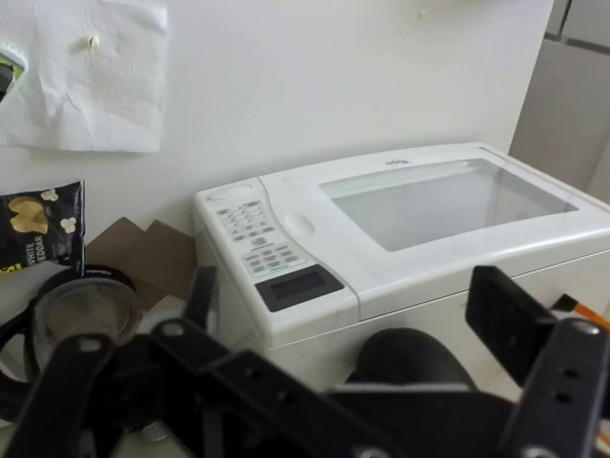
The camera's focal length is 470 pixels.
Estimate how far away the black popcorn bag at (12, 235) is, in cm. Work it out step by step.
Real size ≈ 9.3 cm
Edges: (6, 195), (18, 269)
Size in the image = sqrt((18 - 6)^2 + (269 - 195)^2) = 75 px
Distance from the camera = focal length * real size / size in the image = 470 * 9.3 / 75 = 58.3 cm
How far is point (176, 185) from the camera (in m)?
0.66
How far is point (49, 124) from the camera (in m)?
0.56
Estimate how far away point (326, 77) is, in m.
0.66
